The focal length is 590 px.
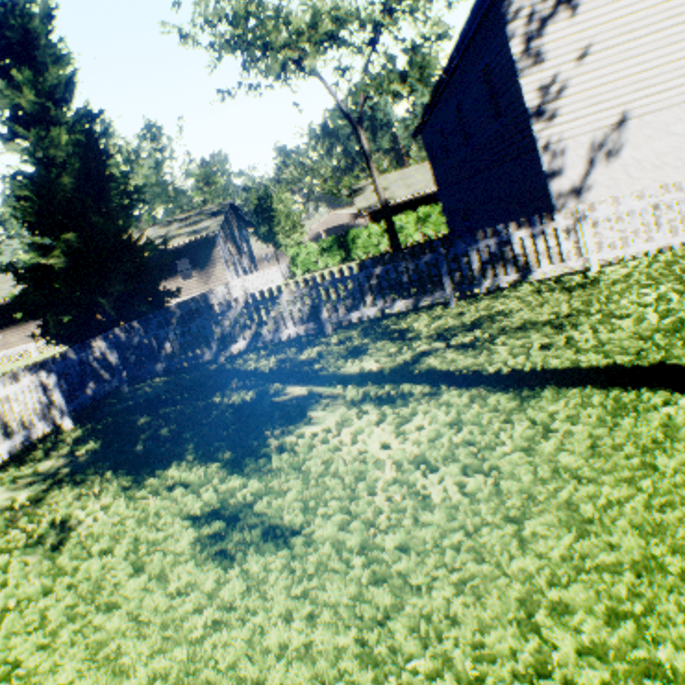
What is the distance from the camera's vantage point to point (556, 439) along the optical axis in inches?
200

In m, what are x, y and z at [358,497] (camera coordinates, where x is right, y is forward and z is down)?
(0.08, 4.93, 1.22)

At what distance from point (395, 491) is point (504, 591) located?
1602 millimetres

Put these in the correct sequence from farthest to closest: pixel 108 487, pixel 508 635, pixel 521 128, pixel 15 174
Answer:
pixel 15 174, pixel 521 128, pixel 108 487, pixel 508 635

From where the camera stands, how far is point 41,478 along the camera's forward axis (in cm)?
804

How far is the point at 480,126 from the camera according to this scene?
696 inches

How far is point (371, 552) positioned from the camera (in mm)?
4047

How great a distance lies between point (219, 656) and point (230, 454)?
342cm

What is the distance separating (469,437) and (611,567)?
7.16ft

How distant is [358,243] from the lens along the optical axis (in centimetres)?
3812

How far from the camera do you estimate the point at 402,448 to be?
568cm

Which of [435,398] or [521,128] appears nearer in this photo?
[435,398]

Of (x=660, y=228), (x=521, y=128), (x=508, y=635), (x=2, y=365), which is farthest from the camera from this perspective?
(x=2, y=365)

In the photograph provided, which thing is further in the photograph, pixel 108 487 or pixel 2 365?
pixel 2 365

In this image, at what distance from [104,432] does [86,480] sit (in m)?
2.42

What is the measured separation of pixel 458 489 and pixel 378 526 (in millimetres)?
737

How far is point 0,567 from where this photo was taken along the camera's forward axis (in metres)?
5.21

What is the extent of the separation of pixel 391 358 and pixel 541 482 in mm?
4905

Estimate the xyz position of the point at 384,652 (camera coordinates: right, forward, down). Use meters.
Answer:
(0.18, 3.21, 1.56)

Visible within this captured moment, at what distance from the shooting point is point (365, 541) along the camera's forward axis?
4269mm

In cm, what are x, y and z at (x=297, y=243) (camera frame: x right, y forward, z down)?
(-504, 6108, -1045)

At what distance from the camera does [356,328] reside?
504 inches

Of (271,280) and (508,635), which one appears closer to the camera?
(508,635)
